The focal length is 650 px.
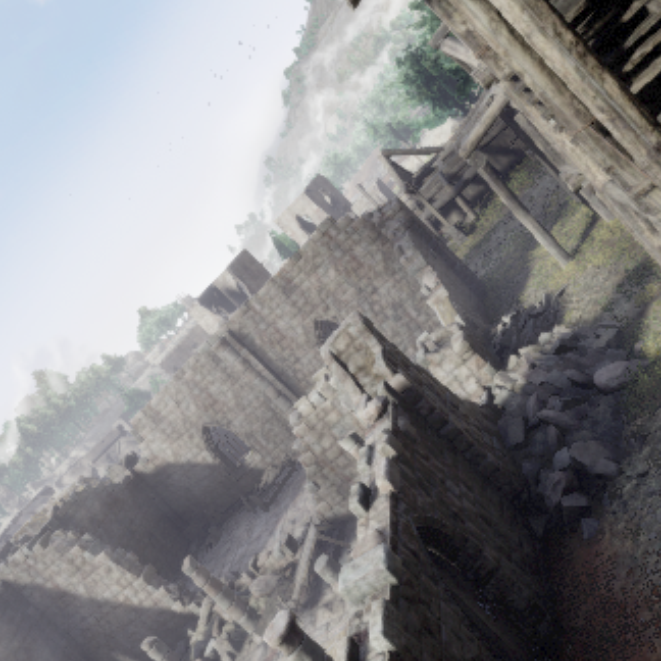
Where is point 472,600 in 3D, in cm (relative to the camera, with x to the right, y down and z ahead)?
(214, 417, 1068)

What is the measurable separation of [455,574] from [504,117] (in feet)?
65.4

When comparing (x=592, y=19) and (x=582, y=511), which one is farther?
(x=582, y=511)

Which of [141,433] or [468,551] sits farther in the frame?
[141,433]

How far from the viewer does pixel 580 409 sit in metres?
15.2

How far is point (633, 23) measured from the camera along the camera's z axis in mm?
11130

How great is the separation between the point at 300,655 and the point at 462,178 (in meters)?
31.9

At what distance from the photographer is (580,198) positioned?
24480mm

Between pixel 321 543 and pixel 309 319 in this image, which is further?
pixel 309 319

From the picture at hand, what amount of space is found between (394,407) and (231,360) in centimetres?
1858

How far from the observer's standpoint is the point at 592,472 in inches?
540

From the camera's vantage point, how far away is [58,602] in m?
25.2

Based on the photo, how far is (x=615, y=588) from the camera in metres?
11.5

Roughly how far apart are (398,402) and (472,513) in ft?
7.75

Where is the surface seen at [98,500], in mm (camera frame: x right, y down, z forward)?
(-11575, 8368, 31703)

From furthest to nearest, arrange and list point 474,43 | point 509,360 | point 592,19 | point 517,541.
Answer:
1. point 509,360
2. point 517,541
3. point 474,43
4. point 592,19

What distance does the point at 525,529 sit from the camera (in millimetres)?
13513

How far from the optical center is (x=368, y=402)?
42.9 ft

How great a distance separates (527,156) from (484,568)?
32.3m

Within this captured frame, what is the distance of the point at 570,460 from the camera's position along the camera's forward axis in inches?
548

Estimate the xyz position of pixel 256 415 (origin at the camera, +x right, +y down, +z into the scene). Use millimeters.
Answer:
(-3804, 4080, 32079)

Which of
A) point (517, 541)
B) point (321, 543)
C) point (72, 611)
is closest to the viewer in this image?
point (517, 541)

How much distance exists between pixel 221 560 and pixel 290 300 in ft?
39.1
